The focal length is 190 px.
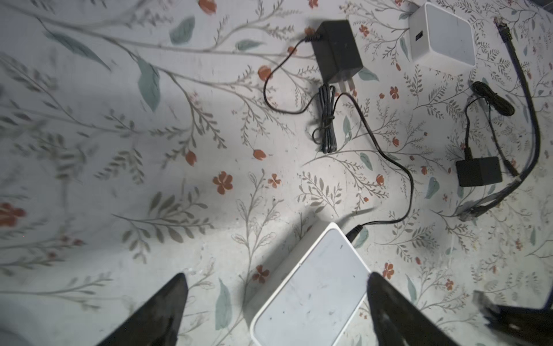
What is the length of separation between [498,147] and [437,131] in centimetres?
14.8

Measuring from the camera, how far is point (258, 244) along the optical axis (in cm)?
16.9

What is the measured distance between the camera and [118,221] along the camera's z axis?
136 mm

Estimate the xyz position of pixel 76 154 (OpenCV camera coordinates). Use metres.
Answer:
(-0.137, -0.012, 0.132)

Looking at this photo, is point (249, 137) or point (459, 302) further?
point (459, 302)

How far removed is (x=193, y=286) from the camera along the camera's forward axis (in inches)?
5.82

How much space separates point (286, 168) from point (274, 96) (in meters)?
0.067

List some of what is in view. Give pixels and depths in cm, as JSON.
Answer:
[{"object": "black power adapter", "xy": [336, 50], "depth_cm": 18.8}]

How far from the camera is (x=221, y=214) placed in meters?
0.160

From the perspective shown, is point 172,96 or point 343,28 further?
point 343,28

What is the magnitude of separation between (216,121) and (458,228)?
0.331 meters

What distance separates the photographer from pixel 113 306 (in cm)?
13.0

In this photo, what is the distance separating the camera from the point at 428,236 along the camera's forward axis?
240 millimetres

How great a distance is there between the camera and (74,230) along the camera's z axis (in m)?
0.127

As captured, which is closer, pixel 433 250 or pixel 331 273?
pixel 331 273

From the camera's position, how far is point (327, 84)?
190mm

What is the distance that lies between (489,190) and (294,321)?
355mm

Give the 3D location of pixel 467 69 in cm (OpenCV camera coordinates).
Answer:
(28.2, -14.2, 28.6)
